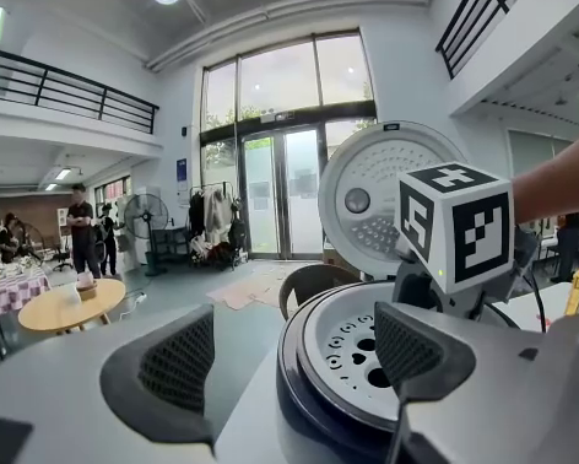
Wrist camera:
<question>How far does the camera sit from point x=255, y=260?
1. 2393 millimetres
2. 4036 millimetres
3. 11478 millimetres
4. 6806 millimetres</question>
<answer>2.</answer>
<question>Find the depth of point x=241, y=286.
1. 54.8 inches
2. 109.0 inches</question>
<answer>2.</answer>
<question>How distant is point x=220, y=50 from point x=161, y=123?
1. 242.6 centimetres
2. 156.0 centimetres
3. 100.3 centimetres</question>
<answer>1.</answer>
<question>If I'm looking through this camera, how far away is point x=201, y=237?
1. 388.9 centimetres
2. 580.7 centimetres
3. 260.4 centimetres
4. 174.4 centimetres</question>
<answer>1.</answer>
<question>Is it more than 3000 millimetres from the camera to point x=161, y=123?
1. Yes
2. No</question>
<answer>1.</answer>
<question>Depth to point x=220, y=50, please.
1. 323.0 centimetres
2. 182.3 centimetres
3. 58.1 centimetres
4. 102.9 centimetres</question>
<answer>1.</answer>
